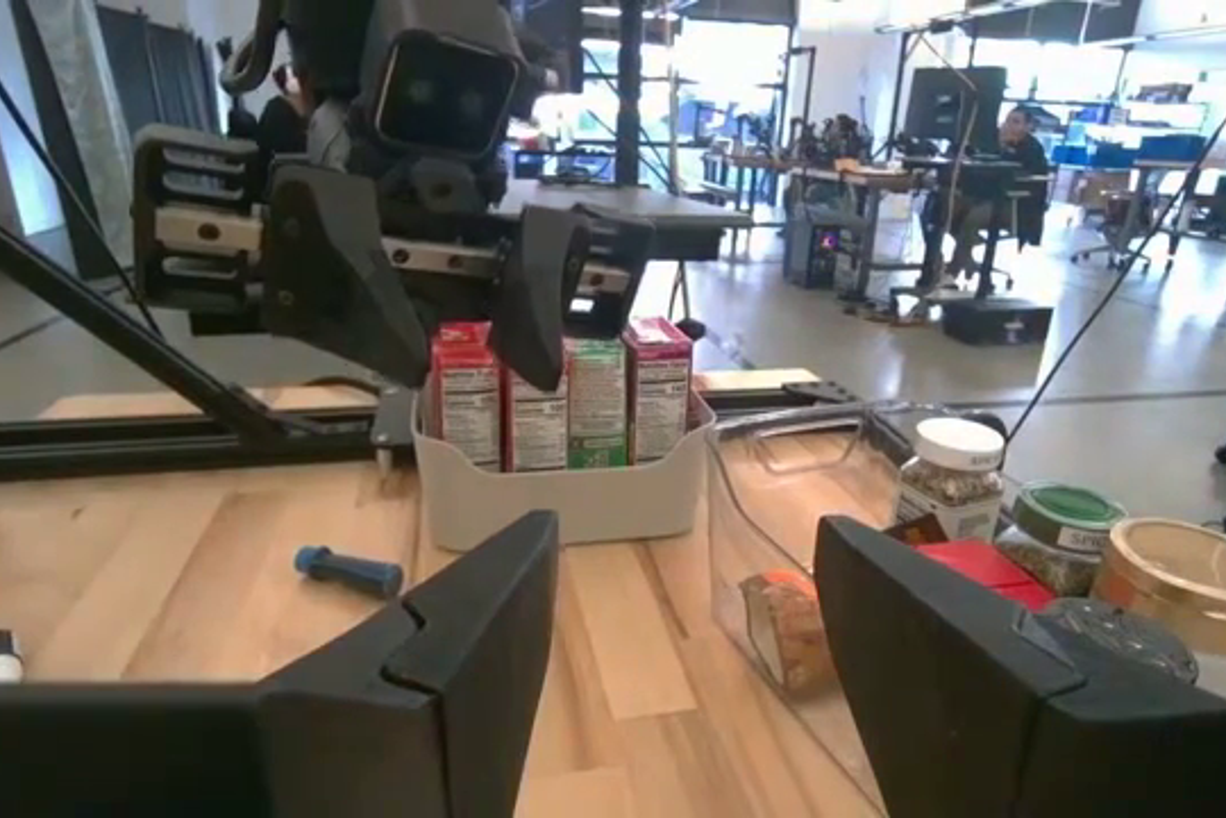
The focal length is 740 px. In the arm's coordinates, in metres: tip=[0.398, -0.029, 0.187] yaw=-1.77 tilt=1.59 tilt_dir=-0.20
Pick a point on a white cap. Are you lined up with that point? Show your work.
White cap: at (959, 444)
Spot straight below the gripper: below the image
Offset right in the image ≈ 0.164 m
Offset up in the image ≈ 0.262 m
Image right, in the arm's axes = (cos(yaw), sin(yaw)) = (cos(-1.77), sin(-1.77)) = (-0.198, -0.980)
Image up, in the arm's axes = (-sin(yaw), cos(yaw)) = (0.980, -0.198)
Move = offset right × image right + offset up × image up = 0.164 × (-0.198, -0.980) + 0.262 × (0.980, -0.198) = (0.224, -0.213) m
Goal = tip + move = (0.398, -0.029) + (0.224, -0.213) = (0.622, -0.242) m
Length of the move = √(0.224² + (-0.213)²) = 0.309 m
Lined up (within 0.02 m)? 0.309 ≥ 0.02, so no
